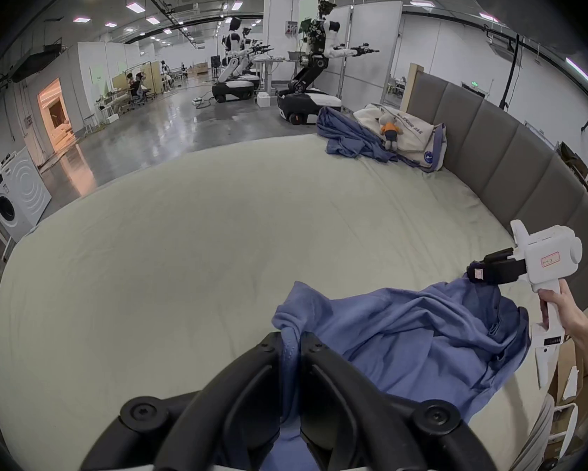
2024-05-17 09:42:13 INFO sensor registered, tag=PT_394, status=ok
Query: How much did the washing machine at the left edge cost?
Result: Can't tell from the photo.
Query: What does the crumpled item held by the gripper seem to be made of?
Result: It seems to be made of soft fabric.
Query: Depth of the spot at pixel x=246, y=258 from the viewer? Roughly is fine.
Result: Approximately 32 cm
Query: How far off is the spot at pixel x=163, y=385 from whoever took this picture? Roughly is fine.
Result: Approximately 17 cm
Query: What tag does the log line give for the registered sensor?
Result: The log line gives the tag PT_394.
Query: Tell me how far into the scene the spot at pixel x=314, y=146 sits, measured from the camera. Roughly is fine.
Result: Approximately 62 cm
Query: What's the distance from my viewpoint to the shirt at x=411, y=336? Roughly is fine.
Result: Approximately 22 cm
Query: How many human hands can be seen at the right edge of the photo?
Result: There is one hand at the right edge.
